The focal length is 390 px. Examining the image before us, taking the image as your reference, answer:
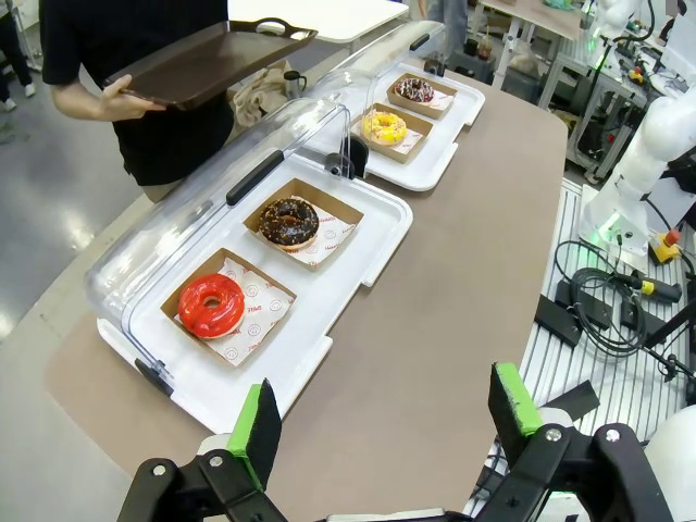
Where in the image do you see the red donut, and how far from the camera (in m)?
(212,306), 0.504 m

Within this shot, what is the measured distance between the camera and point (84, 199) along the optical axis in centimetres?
173.6

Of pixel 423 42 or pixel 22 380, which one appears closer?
pixel 423 42

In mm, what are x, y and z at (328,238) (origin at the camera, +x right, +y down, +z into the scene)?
(-29, -43, 612)

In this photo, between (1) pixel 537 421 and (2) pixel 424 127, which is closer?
(1) pixel 537 421

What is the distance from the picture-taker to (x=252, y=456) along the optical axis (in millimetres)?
104

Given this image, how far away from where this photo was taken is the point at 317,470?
1.392 ft

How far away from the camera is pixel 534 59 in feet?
6.77

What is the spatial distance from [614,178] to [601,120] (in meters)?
2.05

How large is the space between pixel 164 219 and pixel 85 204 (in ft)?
5.88

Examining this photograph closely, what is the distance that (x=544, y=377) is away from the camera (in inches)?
26.24

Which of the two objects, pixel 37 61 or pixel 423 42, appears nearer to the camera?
pixel 423 42

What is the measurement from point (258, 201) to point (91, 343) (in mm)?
353

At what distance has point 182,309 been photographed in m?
0.49

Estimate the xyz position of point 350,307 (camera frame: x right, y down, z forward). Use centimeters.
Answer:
(0.5, 5.8, 55.5)

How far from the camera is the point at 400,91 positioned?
843 mm

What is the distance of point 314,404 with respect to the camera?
0.47m

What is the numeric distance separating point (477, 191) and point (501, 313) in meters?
0.26
